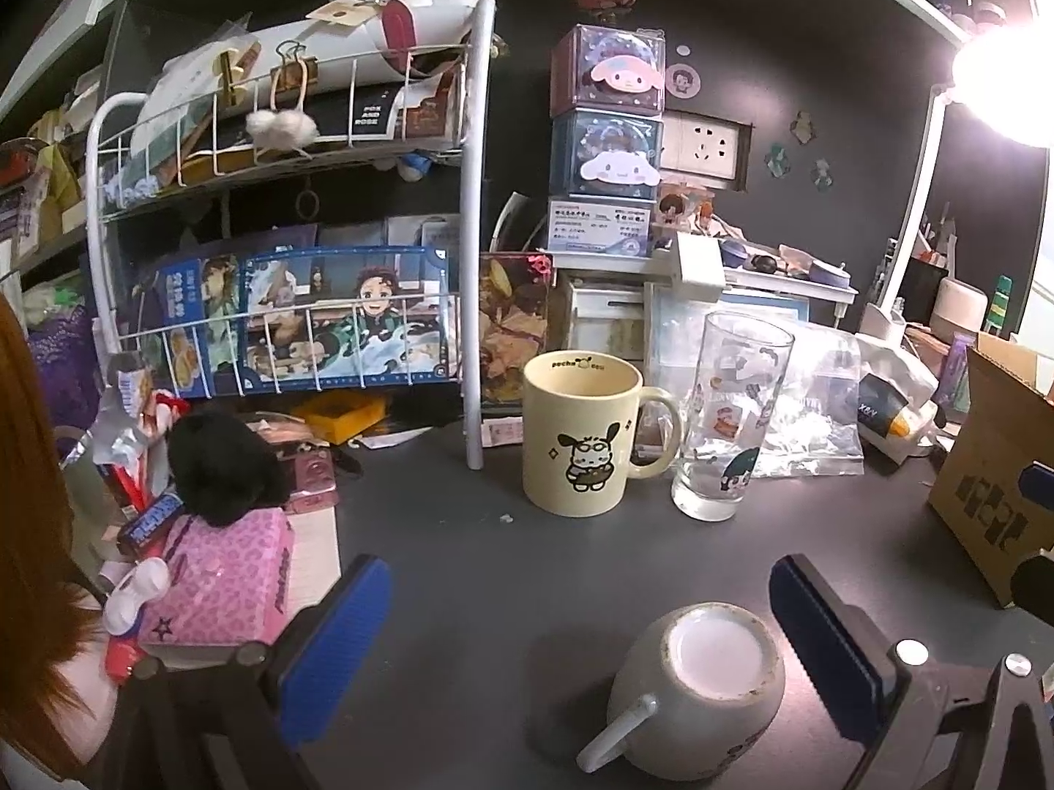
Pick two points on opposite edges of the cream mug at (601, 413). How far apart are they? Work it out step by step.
Real span: about 11.8 cm
Opposite edges: (601, 514), (602, 353)
Span in the image = sqrt((602 - 601)^2 + (514 - 353)^2) = 161 px
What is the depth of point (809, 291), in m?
0.40
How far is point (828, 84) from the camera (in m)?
0.43
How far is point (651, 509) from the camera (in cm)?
32.9
